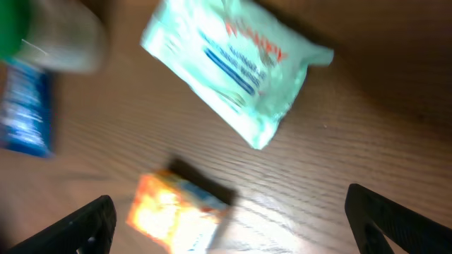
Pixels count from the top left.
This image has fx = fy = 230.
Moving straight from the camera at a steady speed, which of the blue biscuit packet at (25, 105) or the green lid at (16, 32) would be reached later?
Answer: the blue biscuit packet
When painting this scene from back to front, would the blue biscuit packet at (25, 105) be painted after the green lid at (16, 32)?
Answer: no
